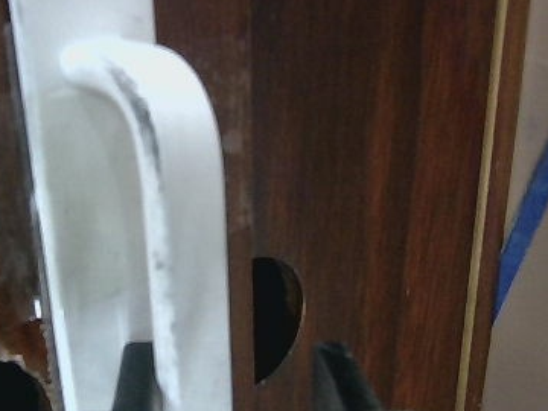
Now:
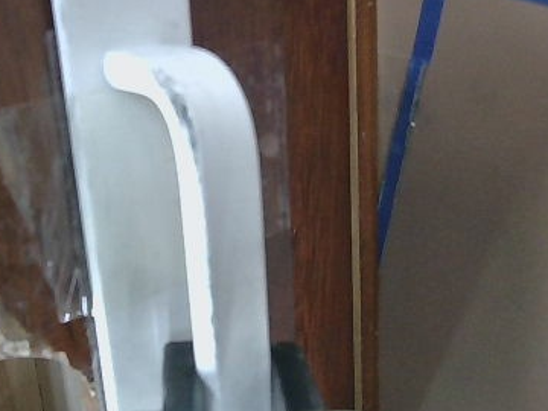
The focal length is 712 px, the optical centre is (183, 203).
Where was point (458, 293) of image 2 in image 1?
out of view
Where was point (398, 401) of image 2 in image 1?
out of view
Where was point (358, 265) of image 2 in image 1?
[471, 327]
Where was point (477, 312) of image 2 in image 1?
out of view
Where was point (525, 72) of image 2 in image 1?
out of view
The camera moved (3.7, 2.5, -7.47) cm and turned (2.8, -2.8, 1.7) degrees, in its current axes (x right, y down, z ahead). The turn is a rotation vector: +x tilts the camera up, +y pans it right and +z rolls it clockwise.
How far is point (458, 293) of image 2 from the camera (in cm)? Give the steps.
In image 1: out of view, so can't triangulate
Estimated depth ~ 29.5 cm
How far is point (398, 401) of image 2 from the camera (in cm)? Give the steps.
In image 1: out of view, so can't triangulate
Estimated depth ~ 34.2 cm
